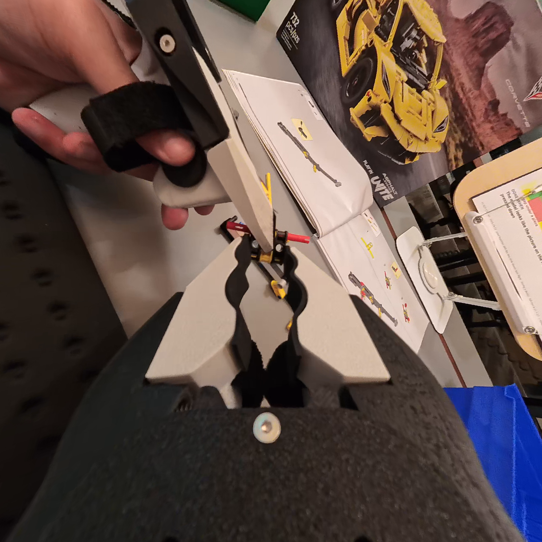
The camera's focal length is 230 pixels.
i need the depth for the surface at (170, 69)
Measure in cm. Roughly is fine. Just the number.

9

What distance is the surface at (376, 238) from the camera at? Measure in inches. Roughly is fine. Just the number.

17

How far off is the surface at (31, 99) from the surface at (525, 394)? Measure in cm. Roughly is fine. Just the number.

504

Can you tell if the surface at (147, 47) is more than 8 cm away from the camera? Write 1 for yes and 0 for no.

1

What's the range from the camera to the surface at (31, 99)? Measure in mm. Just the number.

124

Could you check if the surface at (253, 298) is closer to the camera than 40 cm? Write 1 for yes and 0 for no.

1

